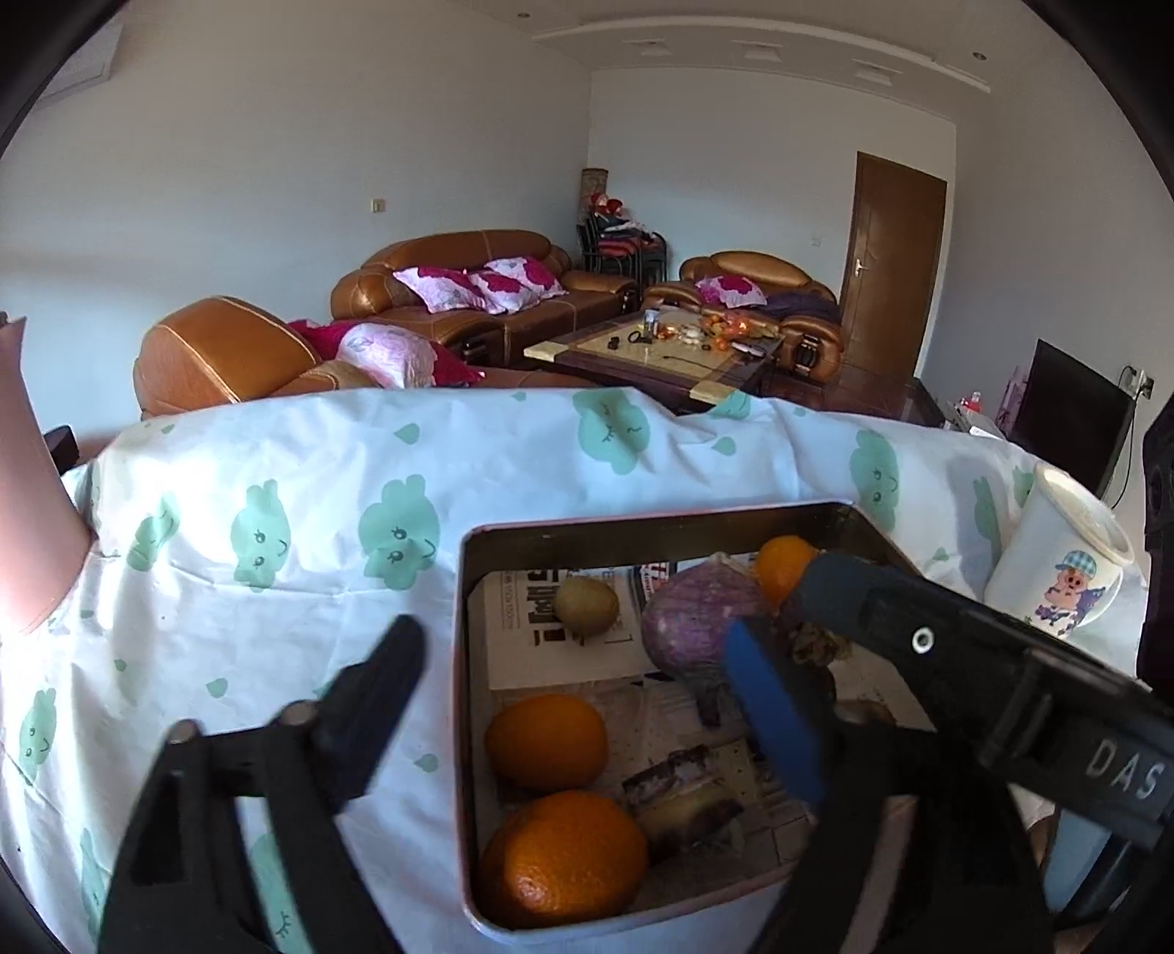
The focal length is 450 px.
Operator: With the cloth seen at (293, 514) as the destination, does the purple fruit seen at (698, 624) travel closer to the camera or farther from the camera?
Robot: Farther
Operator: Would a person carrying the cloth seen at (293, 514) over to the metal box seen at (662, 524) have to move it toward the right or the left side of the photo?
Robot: Right
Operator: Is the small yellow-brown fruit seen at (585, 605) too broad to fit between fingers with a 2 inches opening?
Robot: No
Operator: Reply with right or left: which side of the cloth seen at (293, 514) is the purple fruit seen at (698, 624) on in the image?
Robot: Right
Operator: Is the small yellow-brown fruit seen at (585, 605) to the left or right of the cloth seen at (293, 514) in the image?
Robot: Right
